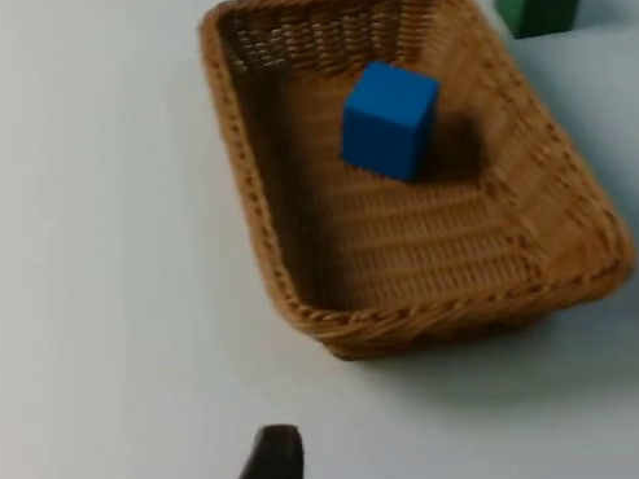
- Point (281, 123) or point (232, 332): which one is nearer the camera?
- I'd say point (232, 332).
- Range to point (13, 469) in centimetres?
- Somewhere near 41.8 centimetres.
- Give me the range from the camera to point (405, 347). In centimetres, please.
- Depth: 46.1 centimetres.
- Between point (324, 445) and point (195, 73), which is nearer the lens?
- Point (324, 445), by the look of it.
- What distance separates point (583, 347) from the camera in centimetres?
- Maybe 47.2 centimetres.
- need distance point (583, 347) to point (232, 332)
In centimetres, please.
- Somewhere around 20.6 centimetres.
